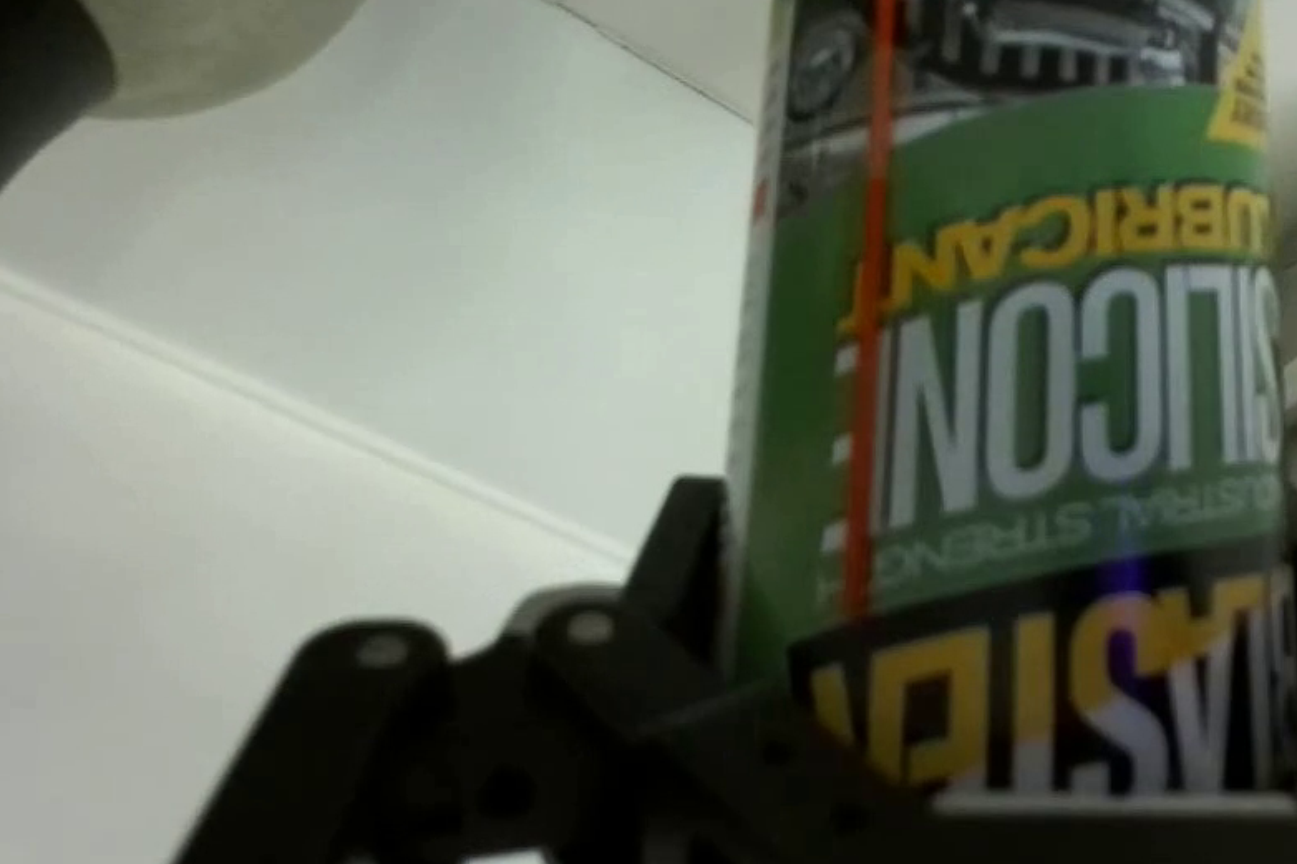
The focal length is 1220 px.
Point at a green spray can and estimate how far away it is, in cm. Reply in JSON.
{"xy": [1062, 659], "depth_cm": 11.0}
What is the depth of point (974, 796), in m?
0.10
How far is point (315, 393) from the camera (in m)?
0.35
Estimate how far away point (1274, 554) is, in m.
0.12
